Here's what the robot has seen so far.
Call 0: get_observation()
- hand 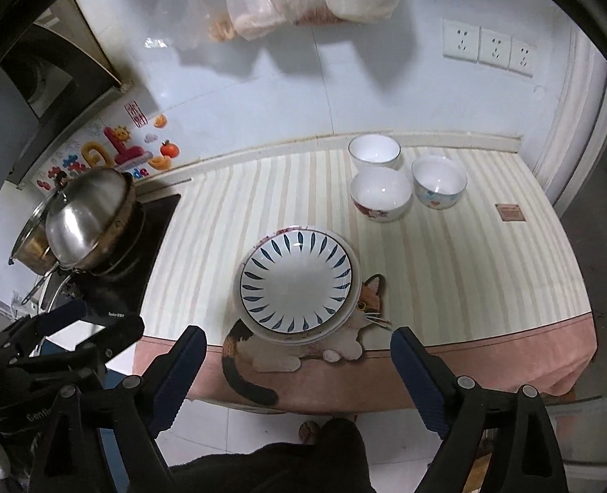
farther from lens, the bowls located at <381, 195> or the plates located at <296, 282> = The bowls
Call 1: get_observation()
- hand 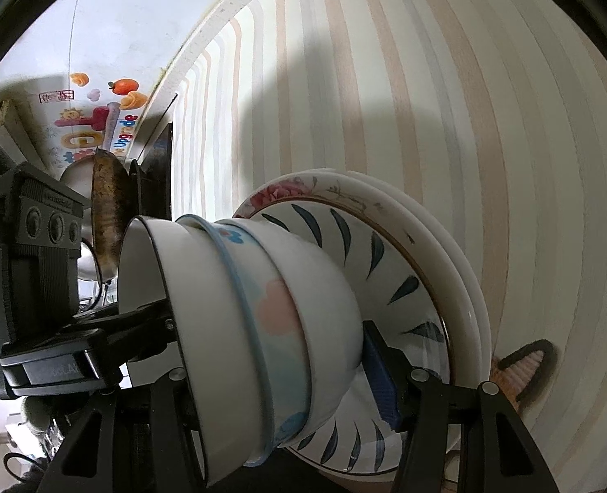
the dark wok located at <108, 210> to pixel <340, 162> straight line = 39.7 cm
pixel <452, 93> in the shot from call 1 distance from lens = 9.8 cm
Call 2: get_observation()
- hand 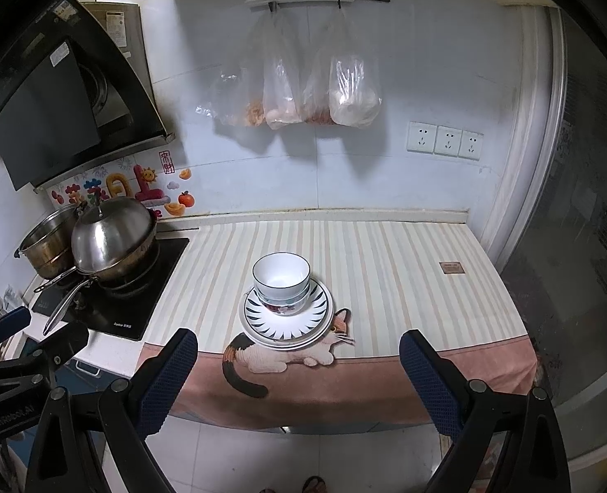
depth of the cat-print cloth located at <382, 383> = 41.4 cm
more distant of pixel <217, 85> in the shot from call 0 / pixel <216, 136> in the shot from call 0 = Pixel <216, 136> in the shot from call 0
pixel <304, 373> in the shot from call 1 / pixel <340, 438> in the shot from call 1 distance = 10.3 cm
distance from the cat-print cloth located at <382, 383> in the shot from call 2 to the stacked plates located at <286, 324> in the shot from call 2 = 22.9 cm
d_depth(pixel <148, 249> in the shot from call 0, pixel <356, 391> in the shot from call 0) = 23.8 cm
